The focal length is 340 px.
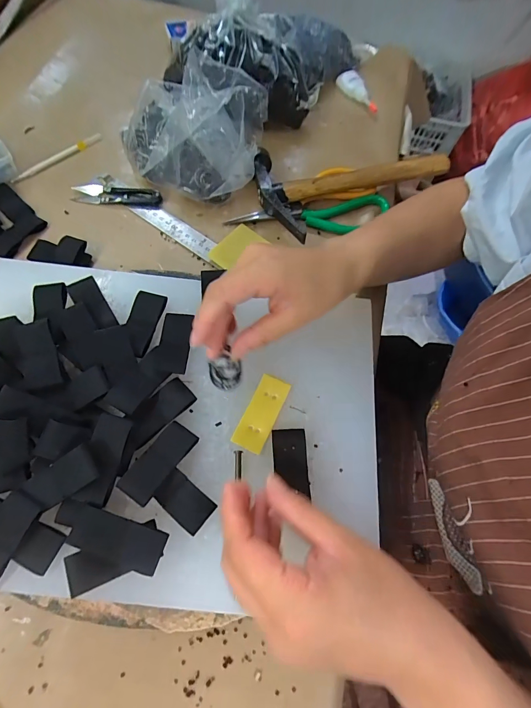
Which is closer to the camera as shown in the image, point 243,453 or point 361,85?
point 243,453

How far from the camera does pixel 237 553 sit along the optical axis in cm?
17.3

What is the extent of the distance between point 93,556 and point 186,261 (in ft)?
0.938

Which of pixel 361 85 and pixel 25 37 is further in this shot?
pixel 25 37

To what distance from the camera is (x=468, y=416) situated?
0.238 meters

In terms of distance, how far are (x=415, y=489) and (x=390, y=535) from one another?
5.4 cm

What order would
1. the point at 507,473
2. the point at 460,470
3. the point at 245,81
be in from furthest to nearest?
the point at 245,81 > the point at 460,470 > the point at 507,473

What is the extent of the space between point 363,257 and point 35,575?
32.5cm

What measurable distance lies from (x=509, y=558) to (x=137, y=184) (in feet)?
1.637

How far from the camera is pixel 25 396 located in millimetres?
244

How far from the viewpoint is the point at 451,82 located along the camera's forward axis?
126.9cm

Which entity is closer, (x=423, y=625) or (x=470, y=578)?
(x=423, y=625)

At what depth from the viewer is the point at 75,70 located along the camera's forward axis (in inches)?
21.54

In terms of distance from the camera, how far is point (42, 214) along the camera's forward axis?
1.304ft

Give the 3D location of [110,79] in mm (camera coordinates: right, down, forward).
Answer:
(-233, -412, 514)

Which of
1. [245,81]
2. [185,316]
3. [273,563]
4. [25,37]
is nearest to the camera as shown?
[273,563]

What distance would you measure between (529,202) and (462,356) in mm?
123

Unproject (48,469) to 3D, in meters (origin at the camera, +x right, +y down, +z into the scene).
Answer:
(-0.149, 0.079, 0.235)

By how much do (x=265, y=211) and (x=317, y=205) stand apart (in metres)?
0.071

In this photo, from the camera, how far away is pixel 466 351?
264 millimetres

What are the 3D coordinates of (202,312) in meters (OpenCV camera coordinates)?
(-0.042, -0.027, 0.227)

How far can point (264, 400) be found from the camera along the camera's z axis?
28.2cm

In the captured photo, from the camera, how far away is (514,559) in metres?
0.201
